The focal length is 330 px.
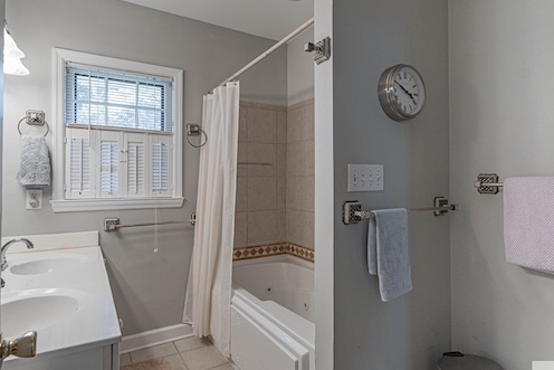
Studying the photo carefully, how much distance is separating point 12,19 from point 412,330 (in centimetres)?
292

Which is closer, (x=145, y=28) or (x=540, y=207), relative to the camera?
(x=540, y=207)

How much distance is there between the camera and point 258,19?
2.66 meters

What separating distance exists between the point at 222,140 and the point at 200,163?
0.44 meters

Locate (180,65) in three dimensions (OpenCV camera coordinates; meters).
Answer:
(-0.76, -0.95, 2.62)

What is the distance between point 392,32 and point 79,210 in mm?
2211

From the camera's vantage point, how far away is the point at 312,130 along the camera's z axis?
277cm

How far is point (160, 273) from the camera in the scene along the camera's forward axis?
261 cm

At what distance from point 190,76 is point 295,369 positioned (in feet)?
7.16

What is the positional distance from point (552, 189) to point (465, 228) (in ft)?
1.51

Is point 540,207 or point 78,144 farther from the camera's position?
point 78,144

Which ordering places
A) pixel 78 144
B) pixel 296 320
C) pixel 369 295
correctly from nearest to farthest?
pixel 369 295, pixel 296 320, pixel 78 144

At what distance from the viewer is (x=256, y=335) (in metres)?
1.93

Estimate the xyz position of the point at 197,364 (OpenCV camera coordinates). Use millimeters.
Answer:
(-535, 1210, 2321)

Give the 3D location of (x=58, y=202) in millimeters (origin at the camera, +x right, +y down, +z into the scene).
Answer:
(-1419, 112, 2228)

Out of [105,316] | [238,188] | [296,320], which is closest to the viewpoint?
[105,316]

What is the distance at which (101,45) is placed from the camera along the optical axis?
7.73 ft

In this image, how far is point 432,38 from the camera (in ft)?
5.42

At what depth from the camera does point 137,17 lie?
247cm

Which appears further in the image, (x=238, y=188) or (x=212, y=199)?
(x=238, y=188)

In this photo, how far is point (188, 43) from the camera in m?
2.65

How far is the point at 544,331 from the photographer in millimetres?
1397

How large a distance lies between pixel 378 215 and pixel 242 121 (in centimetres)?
181
